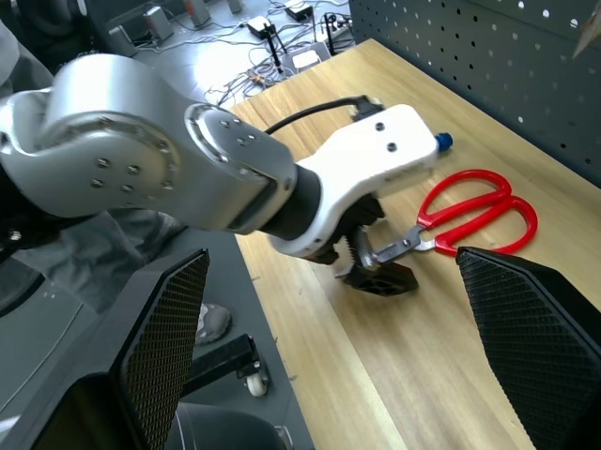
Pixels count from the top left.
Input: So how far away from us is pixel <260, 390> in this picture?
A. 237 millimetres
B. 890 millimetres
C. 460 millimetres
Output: B
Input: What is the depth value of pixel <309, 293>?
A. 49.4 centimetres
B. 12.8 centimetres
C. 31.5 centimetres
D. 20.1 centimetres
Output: C
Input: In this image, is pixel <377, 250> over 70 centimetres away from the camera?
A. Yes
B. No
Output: B
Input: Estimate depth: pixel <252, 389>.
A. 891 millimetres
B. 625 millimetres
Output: A
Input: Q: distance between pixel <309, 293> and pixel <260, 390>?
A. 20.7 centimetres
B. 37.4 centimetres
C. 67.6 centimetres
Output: C
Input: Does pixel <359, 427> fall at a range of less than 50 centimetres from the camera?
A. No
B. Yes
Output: B
